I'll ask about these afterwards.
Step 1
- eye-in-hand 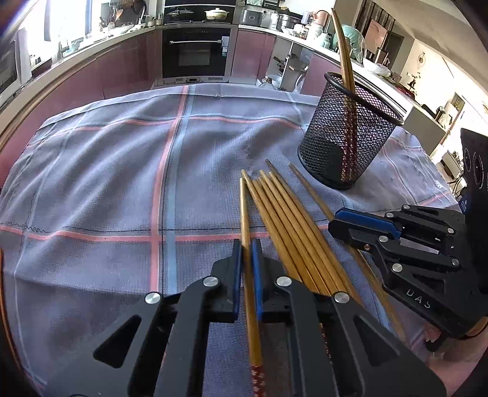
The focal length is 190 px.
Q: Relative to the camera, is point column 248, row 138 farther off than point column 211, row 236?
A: Yes
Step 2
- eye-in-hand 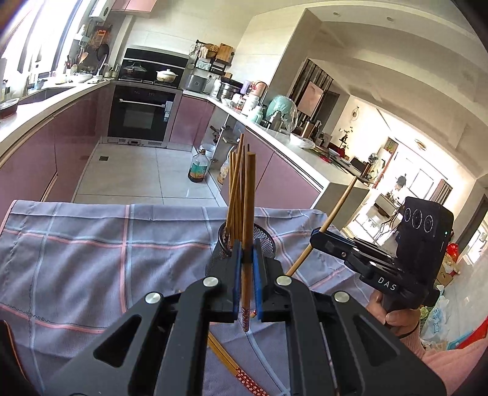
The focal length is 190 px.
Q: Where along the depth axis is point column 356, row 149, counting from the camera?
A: About 176.9 in
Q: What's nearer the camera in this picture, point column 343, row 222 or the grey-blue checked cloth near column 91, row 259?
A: The grey-blue checked cloth near column 91, row 259
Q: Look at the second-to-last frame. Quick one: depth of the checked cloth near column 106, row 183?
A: About 5.2 in
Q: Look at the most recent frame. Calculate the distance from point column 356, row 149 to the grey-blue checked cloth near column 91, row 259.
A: About 221.2 in
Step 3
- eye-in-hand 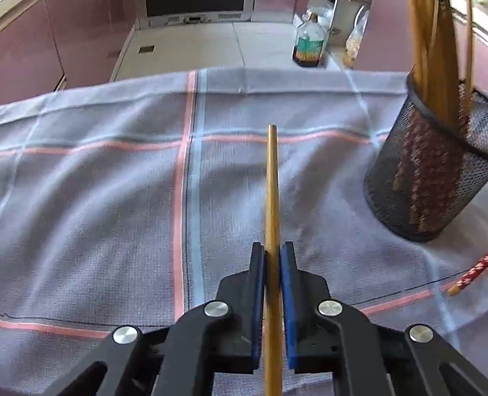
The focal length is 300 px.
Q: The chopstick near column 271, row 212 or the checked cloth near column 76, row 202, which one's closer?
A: The chopstick
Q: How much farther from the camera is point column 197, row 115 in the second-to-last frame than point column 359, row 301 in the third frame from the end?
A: 78.5 in
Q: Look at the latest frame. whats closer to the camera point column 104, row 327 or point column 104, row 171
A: Point column 104, row 327
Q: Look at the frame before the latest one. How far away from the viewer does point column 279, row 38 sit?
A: About 56.3 in
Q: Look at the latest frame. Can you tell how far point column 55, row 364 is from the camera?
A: About 5.0 in
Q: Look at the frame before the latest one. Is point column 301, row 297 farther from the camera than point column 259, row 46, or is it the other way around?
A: Point column 259, row 46
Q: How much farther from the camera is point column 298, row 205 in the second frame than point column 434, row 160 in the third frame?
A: 31.1 in
